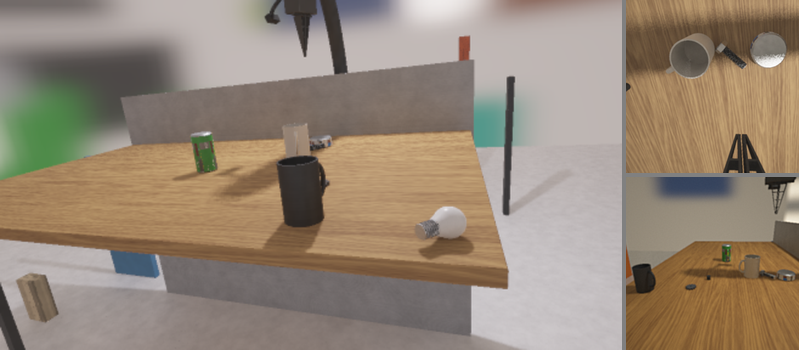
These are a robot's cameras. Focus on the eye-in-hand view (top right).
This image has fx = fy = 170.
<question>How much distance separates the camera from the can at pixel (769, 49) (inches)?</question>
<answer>15.3 inches</answer>
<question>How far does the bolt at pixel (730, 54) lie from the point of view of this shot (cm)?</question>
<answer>41.7 centimeters</answer>
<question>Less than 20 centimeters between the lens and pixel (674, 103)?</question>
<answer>no</answer>
